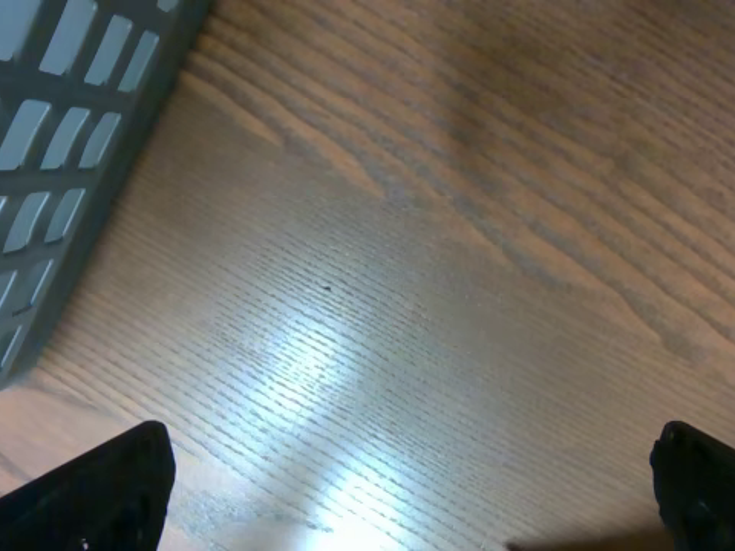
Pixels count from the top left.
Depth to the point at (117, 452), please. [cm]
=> I'd estimate 8 cm.
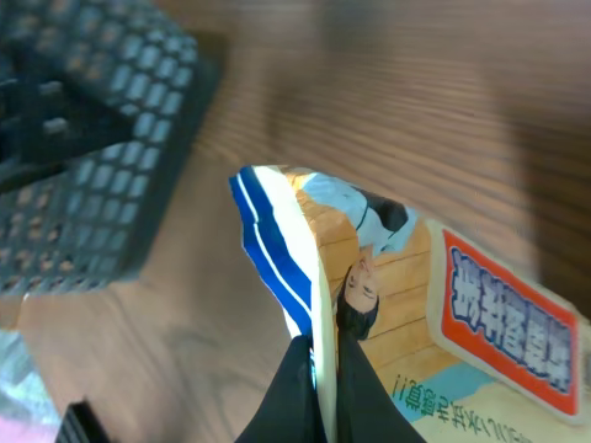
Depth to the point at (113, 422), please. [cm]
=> I'd estimate 51 cm.
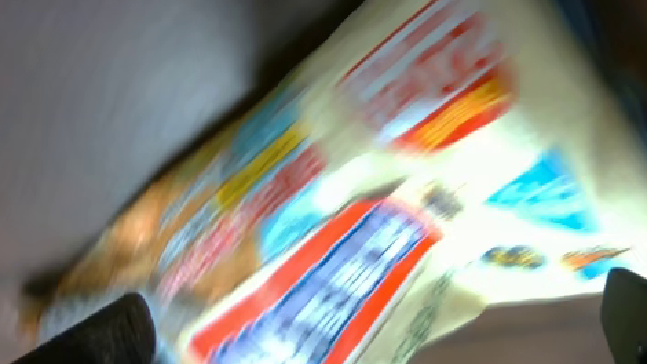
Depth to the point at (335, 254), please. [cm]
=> I'd estimate 14 cm.
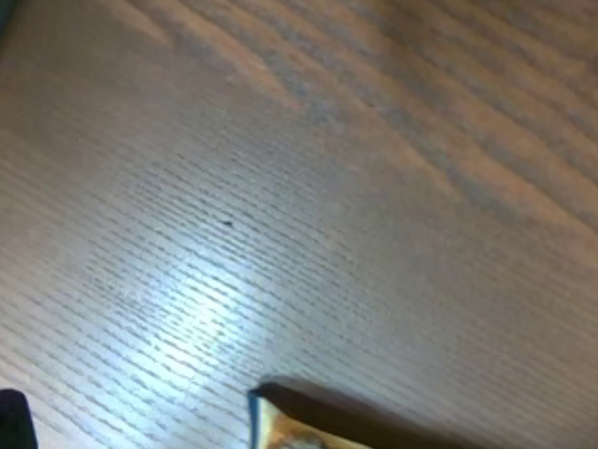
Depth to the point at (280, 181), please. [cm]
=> I'd estimate 26 cm.
